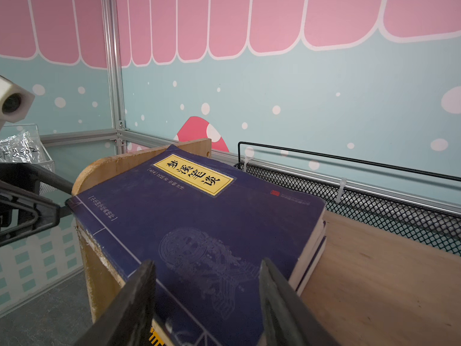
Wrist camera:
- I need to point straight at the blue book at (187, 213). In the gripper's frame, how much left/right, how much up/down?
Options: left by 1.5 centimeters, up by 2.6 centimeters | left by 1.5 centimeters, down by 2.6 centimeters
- left by 1.5 centimeters, down by 2.6 centimeters
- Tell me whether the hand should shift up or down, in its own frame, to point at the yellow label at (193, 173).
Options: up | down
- down
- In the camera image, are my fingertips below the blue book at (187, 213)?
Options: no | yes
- yes
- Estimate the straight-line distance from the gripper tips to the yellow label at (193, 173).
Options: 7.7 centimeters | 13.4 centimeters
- 13.4 centimeters
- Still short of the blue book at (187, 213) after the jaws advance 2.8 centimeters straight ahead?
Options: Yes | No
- Yes
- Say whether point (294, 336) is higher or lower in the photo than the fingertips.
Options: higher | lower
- lower
